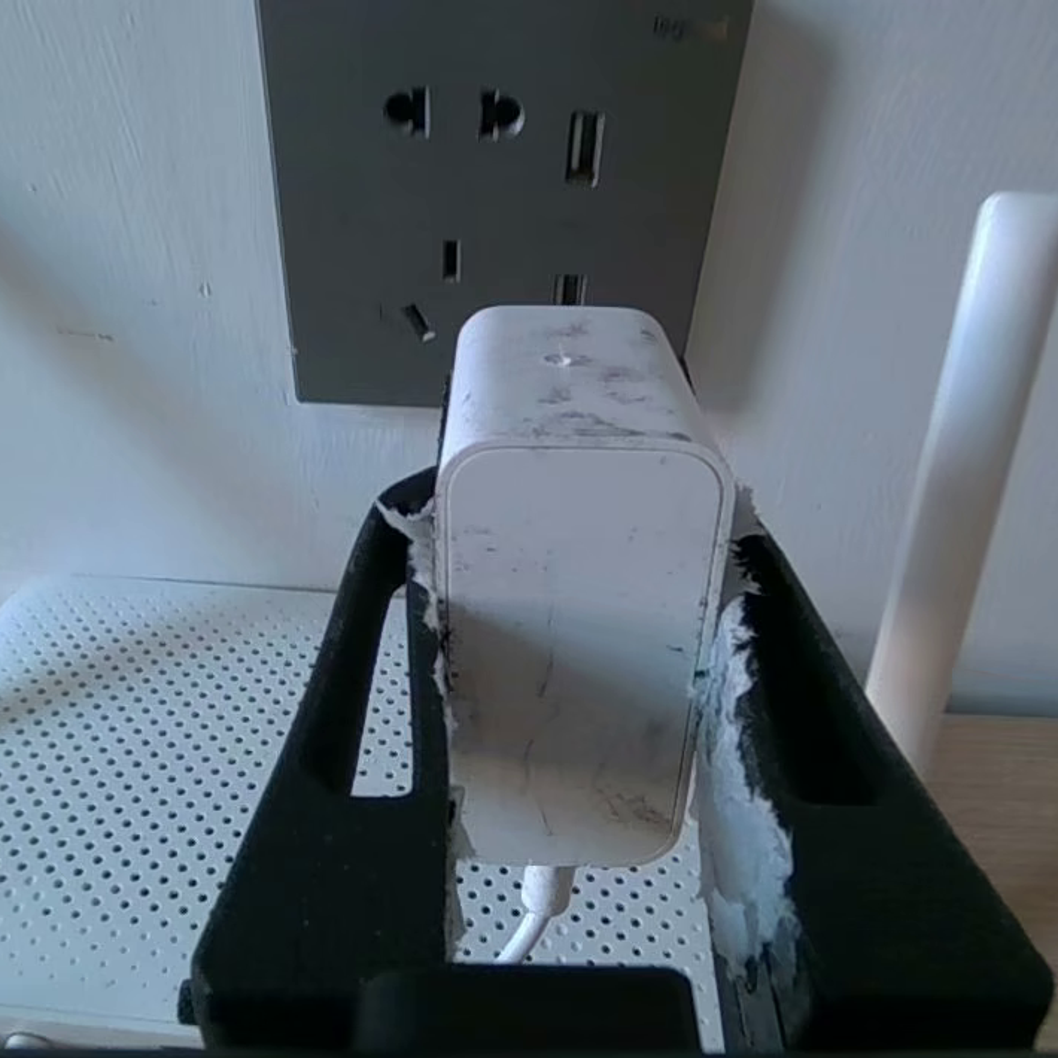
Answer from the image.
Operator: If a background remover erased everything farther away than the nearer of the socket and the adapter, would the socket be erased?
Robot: yes
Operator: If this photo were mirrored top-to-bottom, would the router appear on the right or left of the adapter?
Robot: left
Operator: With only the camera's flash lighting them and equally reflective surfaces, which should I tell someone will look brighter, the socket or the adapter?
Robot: the adapter
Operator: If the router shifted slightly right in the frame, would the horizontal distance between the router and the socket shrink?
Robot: yes
